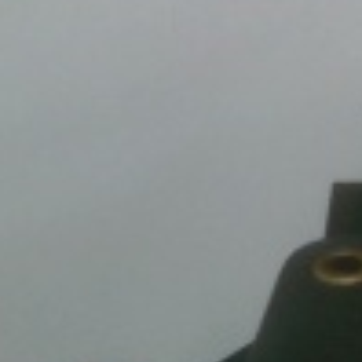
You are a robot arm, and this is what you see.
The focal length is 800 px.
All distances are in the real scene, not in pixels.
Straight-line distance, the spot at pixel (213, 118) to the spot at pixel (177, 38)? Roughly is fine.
4 cm or so.
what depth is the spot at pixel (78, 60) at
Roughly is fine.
29 cm or so.
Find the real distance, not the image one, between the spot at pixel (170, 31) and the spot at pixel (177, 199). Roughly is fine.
About 8 cm apart.
